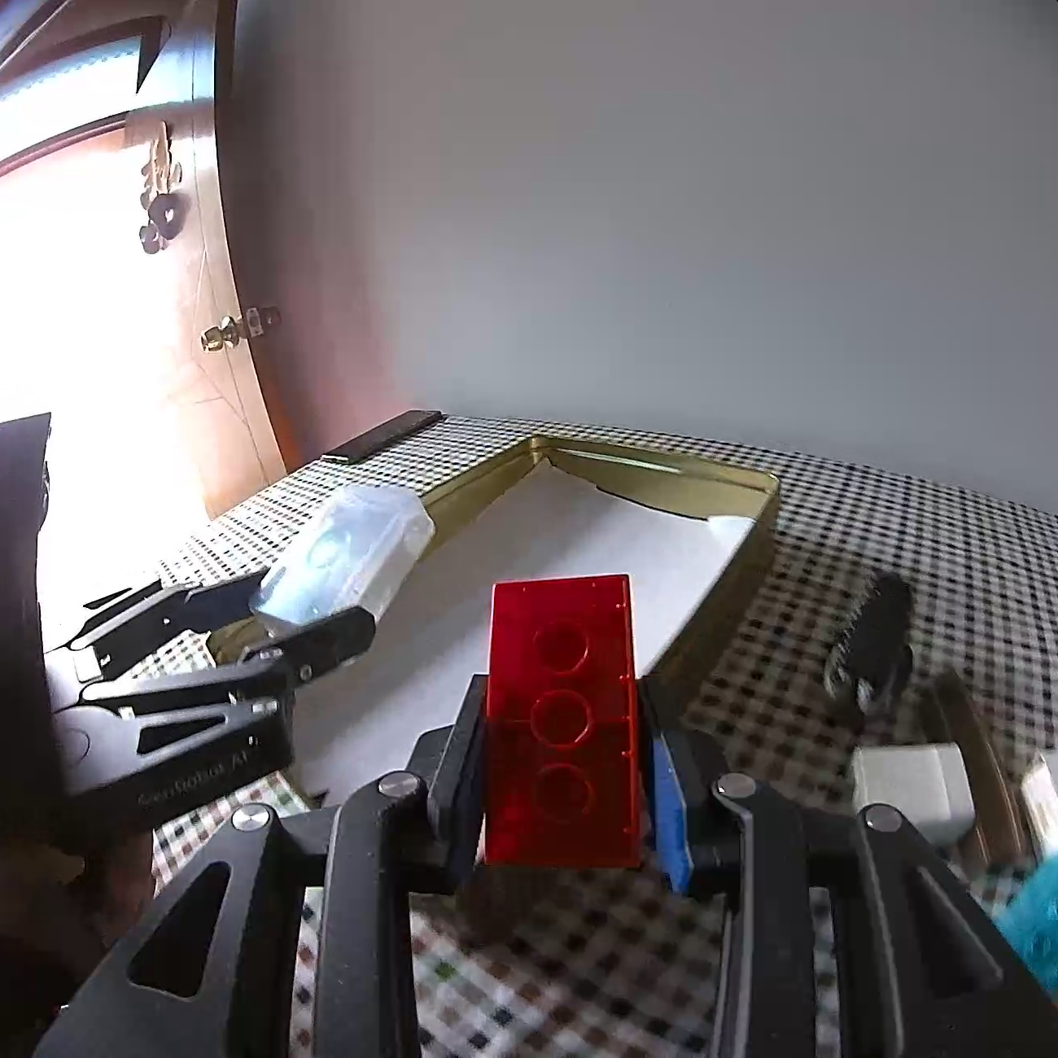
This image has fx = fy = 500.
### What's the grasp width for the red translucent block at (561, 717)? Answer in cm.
Best guess: 3.0cm.

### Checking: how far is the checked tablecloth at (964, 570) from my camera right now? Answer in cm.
Estimated at 24.5cm.

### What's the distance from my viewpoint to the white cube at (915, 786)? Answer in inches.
Around 5.1in.

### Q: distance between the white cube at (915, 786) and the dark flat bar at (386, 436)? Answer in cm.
Roughly 59.6cm in a straight line.

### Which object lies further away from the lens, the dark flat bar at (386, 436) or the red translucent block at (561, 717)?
That's the dark flat bar.

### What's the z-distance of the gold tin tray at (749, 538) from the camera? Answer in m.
0.220m or so.

